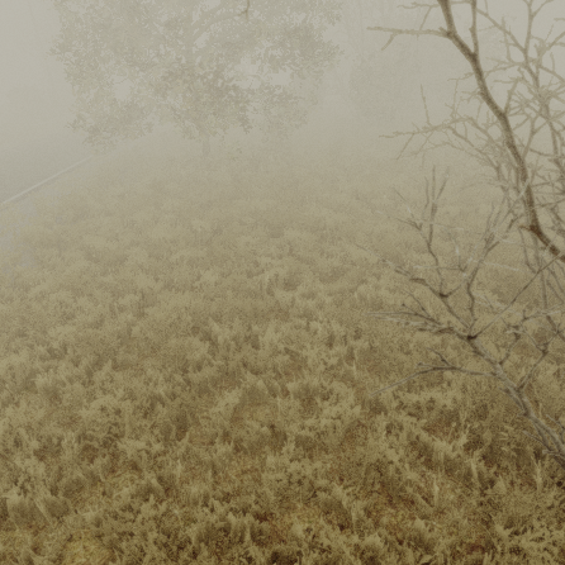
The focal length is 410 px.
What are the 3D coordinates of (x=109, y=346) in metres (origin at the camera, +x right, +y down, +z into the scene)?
(-2.60, 0.94, 5.93)

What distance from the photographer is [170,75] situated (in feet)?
38.3

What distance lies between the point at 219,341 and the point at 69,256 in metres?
4.81

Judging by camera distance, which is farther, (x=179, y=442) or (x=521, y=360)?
(x=521, y=360)

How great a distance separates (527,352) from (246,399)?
4.07m

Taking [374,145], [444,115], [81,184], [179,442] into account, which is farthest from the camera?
[444,115]

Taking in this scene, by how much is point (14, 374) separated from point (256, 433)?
146 inches

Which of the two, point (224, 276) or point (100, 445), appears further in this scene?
point (224, 276)

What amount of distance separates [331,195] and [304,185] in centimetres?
91

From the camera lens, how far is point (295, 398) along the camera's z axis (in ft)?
18.0

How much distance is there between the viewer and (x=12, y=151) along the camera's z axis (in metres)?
20.9

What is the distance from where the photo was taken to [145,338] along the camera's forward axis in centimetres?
632

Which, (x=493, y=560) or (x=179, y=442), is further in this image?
(x=179, y=442)

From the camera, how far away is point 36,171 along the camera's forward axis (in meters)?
16.1

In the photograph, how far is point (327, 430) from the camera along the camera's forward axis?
14.9 ft

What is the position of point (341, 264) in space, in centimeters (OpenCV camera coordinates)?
(113, -41, 826)

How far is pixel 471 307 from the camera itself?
2.59 meters

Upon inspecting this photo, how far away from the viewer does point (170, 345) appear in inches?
216

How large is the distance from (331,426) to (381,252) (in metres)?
4.74

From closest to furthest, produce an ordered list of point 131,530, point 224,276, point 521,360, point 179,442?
point 131,530 < point 179,442 < point 521,360 < point 224,276

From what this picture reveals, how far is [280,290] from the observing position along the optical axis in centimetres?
741
